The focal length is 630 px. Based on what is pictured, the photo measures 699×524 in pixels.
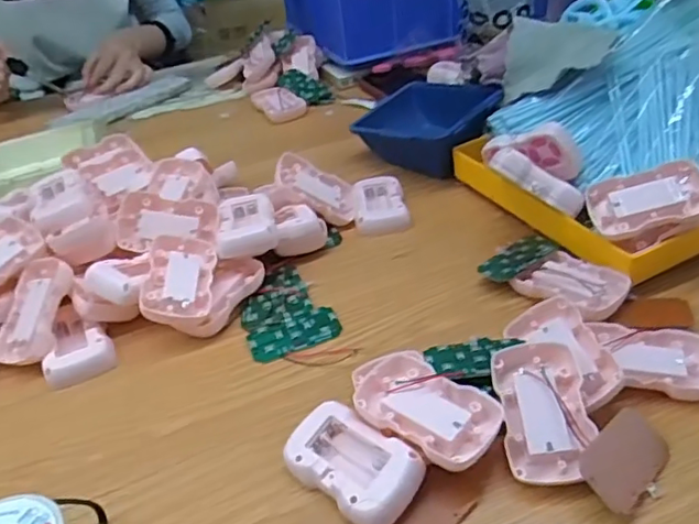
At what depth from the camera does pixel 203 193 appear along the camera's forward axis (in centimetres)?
60.8

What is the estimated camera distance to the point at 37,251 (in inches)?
21.47

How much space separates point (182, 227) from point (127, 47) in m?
0.581

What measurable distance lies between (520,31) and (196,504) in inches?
22.50

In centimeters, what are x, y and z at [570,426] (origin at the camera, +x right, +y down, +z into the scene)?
(13.5, 10.0, 38.1)

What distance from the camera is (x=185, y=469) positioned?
1.385 ft

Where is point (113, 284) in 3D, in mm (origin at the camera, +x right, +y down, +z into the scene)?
(-187, 18, 507)

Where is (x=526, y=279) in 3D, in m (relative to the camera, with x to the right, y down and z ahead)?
(0.145, 0.014, 0.513)

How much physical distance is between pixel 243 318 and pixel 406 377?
0.173 meters

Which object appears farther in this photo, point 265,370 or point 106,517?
point 265,370

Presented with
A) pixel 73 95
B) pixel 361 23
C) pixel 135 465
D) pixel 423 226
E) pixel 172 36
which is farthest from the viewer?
pixel 172 36

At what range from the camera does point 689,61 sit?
562mm

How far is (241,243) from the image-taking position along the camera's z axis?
54.4 cm

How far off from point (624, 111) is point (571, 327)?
24.8cm

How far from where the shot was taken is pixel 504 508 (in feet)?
1.209

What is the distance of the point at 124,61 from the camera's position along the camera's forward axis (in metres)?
0.955

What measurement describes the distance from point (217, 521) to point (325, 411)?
93 mm

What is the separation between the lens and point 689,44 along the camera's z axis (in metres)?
0.566

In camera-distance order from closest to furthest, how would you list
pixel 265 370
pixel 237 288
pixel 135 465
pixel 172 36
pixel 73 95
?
pixel 135 465 < pixel 265 370 < pixel 237 288 < pixel 73 95 < pixel 172 36

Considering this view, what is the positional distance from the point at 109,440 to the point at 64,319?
0.144m

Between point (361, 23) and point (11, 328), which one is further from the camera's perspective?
point (361, 23)

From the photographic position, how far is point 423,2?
2.843 ft
